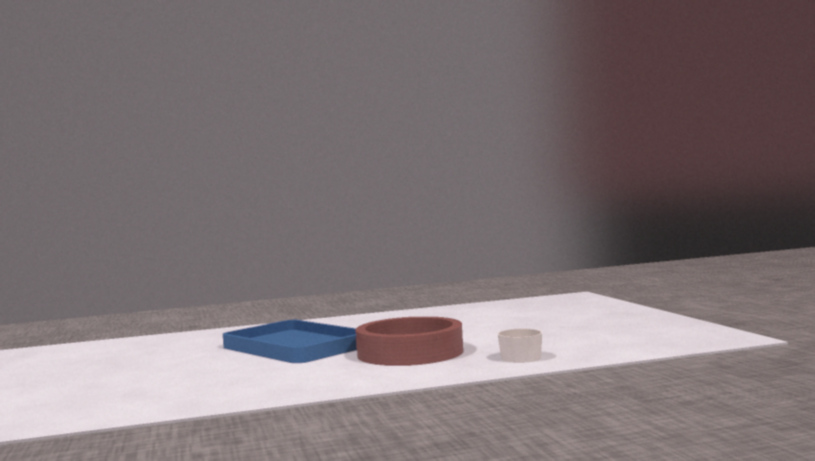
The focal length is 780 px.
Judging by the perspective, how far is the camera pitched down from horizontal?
3°.
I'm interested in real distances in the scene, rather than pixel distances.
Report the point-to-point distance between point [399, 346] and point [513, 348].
0.091m.
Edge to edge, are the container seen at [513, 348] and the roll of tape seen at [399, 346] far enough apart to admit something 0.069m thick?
No.
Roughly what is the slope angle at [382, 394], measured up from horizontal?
7°.
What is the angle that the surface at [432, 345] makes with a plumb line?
0°.
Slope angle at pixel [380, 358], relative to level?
90°.
